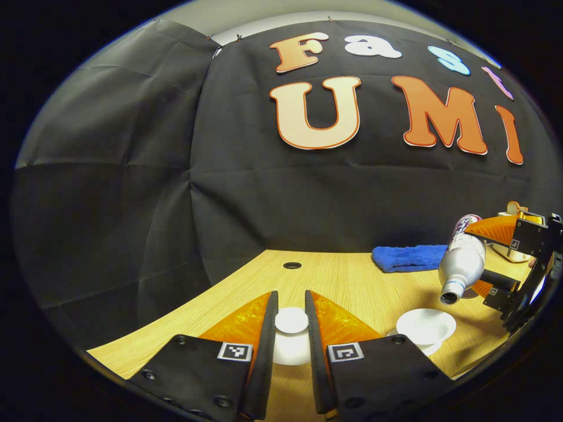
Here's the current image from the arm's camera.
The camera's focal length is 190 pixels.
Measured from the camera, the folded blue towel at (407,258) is 434 mm away.
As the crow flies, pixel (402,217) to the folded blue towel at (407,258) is 162 mm.
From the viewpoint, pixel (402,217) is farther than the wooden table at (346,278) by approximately 84 mm.
